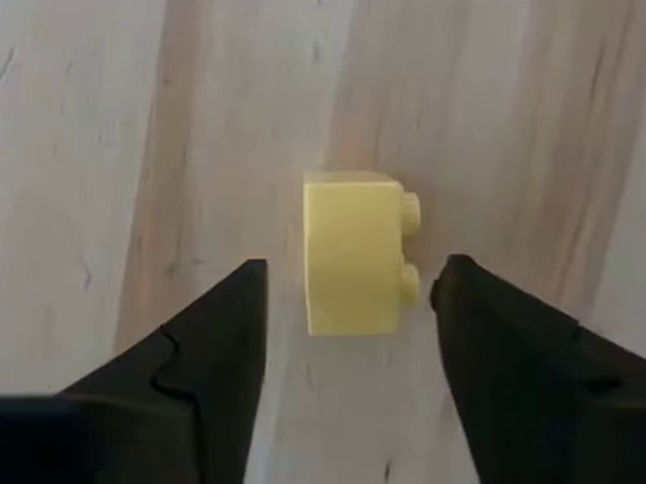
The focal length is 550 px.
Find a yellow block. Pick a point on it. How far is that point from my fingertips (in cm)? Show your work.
Where the fingertips would meet: pixel (352, 278), depth ≈ 11.0 cm
Yellow block: pixel (355, 256), depth ≈ 11.2 cm
Ahead = object depth - fingertip depth = 11.2 - 11.0 = 0.2 cm
Right of the fingertips ≈ 0.1 cm
Down from the fingertips ≈ -0.4 cm
Total distance = √(ahead² + right² + down²) = √(0.2² + 0.1² + (-0.4)²) = 0.5 cm
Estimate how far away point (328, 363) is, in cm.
14.7
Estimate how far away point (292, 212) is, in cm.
14.3
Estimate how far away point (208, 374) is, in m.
0.063
